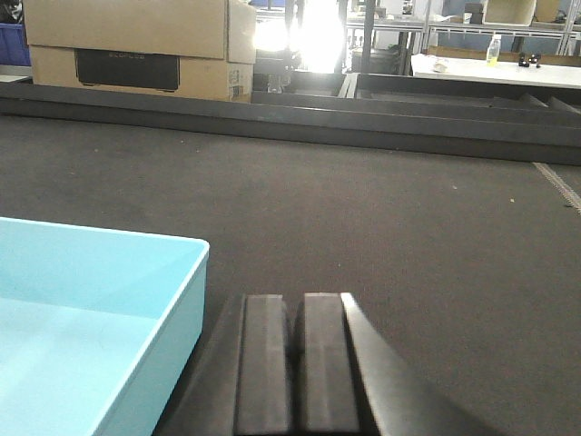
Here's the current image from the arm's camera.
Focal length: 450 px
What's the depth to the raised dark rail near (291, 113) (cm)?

94.2 cm or so.

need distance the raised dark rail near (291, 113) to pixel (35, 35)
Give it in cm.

It's about 58.8 cm.

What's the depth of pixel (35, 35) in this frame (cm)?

Estimated at 99.0 cm.

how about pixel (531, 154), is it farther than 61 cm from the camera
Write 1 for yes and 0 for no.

1

